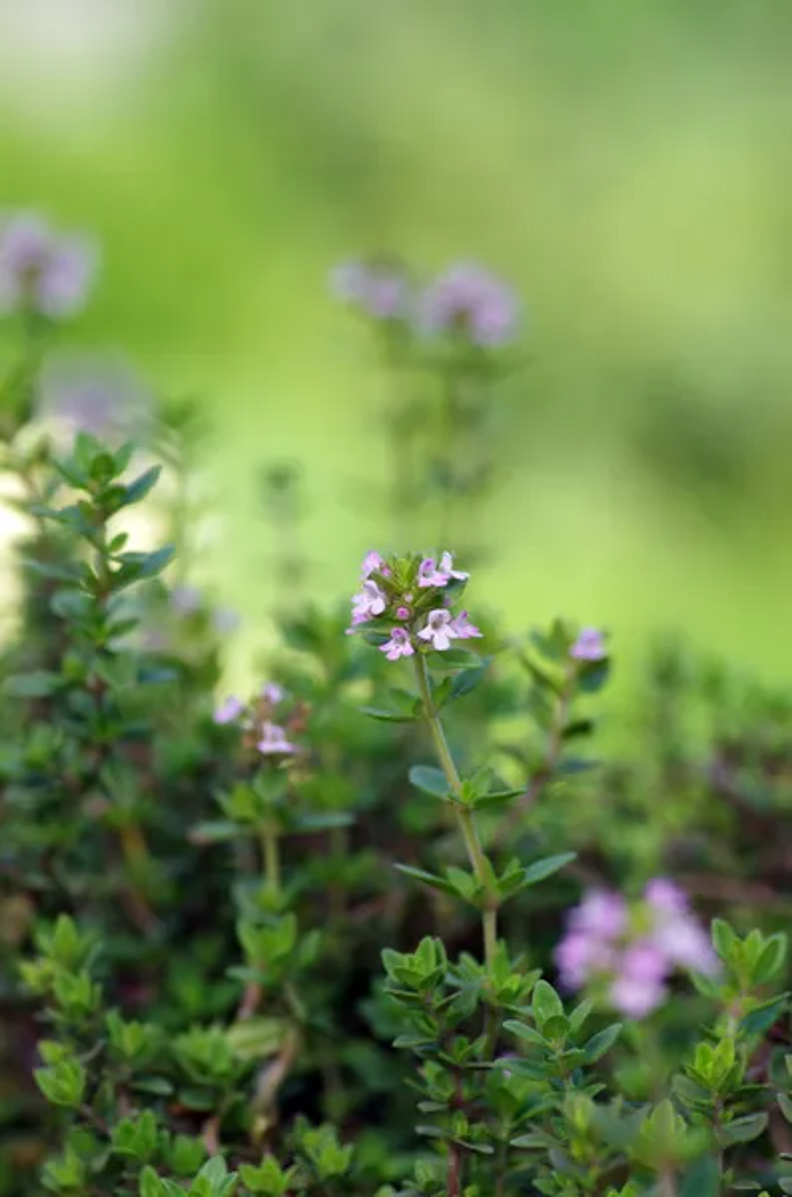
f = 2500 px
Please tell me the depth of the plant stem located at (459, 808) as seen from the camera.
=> Maybe 26.0 cm.
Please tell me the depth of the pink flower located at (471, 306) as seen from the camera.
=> Maybe 37.4 cm.
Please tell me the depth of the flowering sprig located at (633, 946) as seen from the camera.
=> Maybe 24.5 cm.
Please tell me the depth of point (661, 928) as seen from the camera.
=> Maybe 24.5 cm.
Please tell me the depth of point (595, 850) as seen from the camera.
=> Maybe 34.1 cm.
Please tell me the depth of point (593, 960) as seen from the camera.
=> Maybe 24.7 cm.
